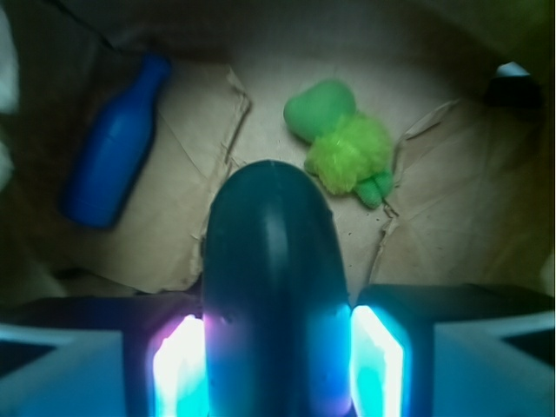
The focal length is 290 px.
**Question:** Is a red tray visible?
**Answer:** nope

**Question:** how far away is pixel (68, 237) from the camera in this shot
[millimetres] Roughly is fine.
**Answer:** approximately 191 mm

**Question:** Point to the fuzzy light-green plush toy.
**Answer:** (347, 147)

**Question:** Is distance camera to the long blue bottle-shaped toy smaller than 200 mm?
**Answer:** yep

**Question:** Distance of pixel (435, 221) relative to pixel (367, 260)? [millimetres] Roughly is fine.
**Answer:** approximately 46 mm

